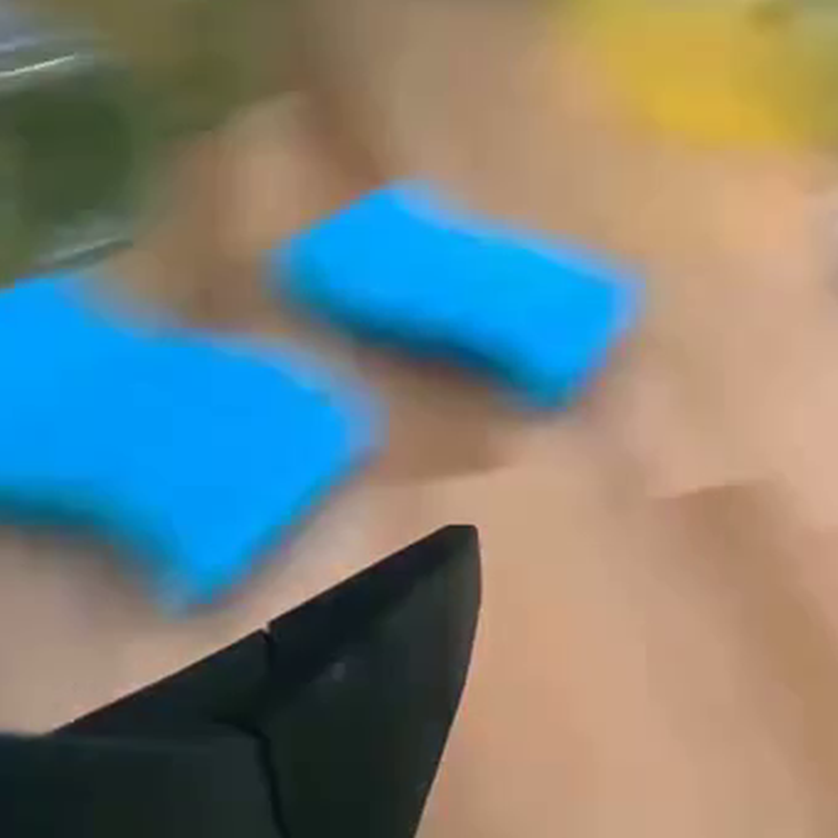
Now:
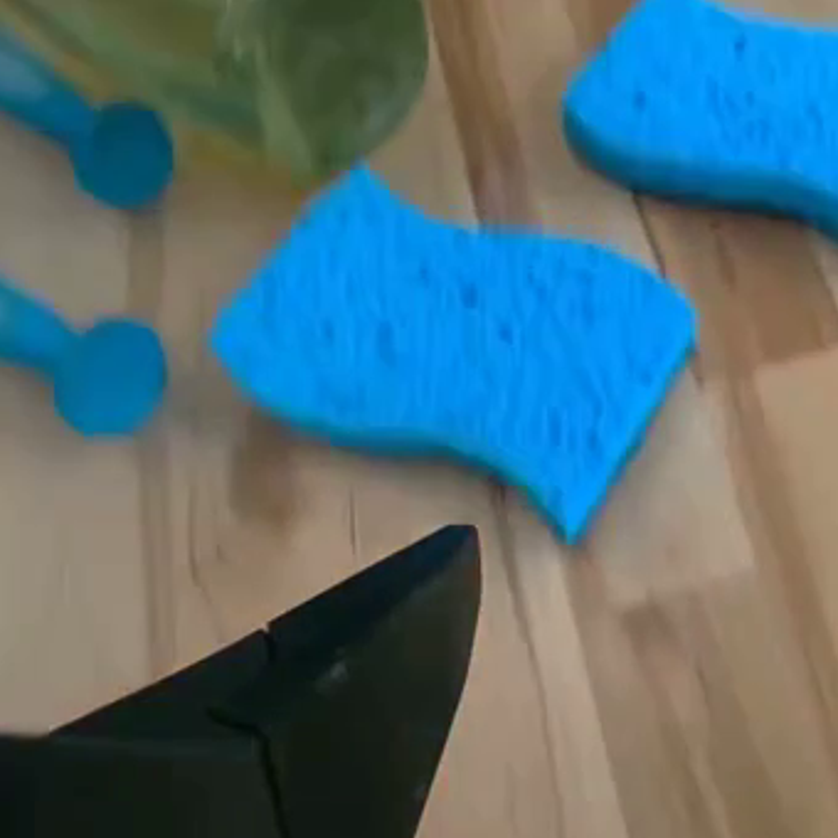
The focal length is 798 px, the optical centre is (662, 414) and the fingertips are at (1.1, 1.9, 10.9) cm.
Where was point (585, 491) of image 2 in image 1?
[219, 567]
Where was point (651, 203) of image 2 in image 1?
[348, 341]
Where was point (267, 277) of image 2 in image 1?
out of view
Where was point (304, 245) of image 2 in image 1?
out of view
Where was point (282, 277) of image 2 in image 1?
out of view
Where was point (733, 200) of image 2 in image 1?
[424, 340]
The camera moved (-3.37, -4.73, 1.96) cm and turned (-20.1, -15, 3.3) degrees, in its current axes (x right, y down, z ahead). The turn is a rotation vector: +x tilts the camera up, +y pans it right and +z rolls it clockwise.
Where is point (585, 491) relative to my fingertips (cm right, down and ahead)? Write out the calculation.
Same point in image 1: (219, 567)
Lens distortion: small
With the camera's turn undone = (219, 567) rotated by (20.1, 15, -3.3) degrees = (467, 299)
Disparity in y = 299 - 491 = -192 px
Pixels from centre = 299 - 414 = -115 px
Depth = (focal length · move down - pixels from centre · move ahead) / disparity = (798 · (-4.73) - (-115) · 1.96) / (-192) = (-3774.54 - (-225.4)) / (-192) = -3549.14 / (-192) = 18.5 cm
Right of the camera = (x - centre x) · depth / focal length = (585 - 662) · 18.5 / 798 = -1.8 cm
Down from the camera = (y - centre y) · depth / focal length = (491 - 414) · 18.5 / 798 = 1.8 cm
Offset = (right, down, depth) - fingertips = (-1.8, 1.8, 18.5) - (1.1, 1.9, 10.9) = (-2.9, -0.1, 7.6) cm
Would closing now pinch that exact spot? no
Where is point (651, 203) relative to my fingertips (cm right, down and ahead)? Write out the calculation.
Same point in image 1: (348, 341)
Lens distortion: small
With the camera's turn undone = (348, 341) rotated by (20.1, 15, -3.3) degrees = (544, 65)
Disparity in y = 65 - 203 = -138 px
Pixels from centre = 65 - 414 = -349 px
Depth = (focal length · move down - pixels from centre · move ahead) / disparity = (798 · (-4.73) - (-349) · 1.96) / (-138) = (-3774.54 - (-684.04)) / (-138) = -3090.5 / (-138) = 22.4 cm
Right of the camera = (x - centre x) · depth / focal length = (651 - 662) · 22.4 / 798 = -0.3 cm
Down from the camera = (y - centre y) · depth / focal length = (203 - 414) · 22.4 / 798 = -5.9 cm
Offset = (right, down, depth) - fingertips = (-0.3, -5.9, 22.4) - (1.1, 1.9, 10.9) = (-1.4, -7.8, 11.5) cm
Would closing now pinch that exact spot? no
